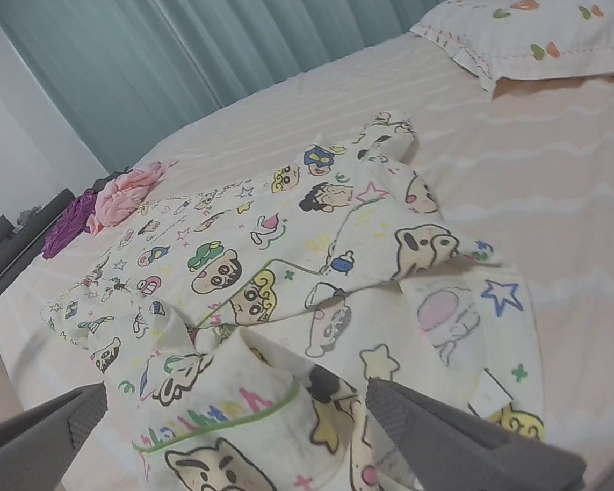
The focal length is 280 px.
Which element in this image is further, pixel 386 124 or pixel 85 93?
pixel 85 93

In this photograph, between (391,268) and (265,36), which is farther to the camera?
(265,36)

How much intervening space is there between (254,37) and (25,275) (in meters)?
1.621

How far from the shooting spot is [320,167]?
1.089ft

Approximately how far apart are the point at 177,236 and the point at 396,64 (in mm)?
643

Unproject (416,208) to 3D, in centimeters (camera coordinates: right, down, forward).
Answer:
(8.4, -2.8, 21.5)

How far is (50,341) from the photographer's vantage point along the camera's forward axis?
0.290m

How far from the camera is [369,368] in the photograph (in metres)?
0.146

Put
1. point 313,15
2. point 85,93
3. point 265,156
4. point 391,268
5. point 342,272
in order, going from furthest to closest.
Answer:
point 85,93 → point 313,15 → point 265,156 → point 342,272 → point 391,268

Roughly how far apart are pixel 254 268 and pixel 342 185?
125mm

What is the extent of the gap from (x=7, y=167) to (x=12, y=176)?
0.097m

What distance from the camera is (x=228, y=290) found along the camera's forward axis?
0.244 metres

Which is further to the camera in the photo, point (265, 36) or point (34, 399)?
point (265, 36)

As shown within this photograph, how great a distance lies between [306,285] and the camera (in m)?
0.210

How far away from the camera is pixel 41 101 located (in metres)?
1.647

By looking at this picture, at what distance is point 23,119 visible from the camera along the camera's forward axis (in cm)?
154.2

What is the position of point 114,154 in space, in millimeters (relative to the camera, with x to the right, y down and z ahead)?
(-1726, -872, 2083)

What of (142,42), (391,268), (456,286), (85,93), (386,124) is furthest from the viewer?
(85,93)

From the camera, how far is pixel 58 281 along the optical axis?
1.567 ft

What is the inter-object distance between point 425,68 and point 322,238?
49.6cm

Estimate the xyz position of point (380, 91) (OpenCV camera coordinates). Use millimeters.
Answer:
(154, -293, 509)

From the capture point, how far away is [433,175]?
25.9cm

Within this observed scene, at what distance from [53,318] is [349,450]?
0.458 metres
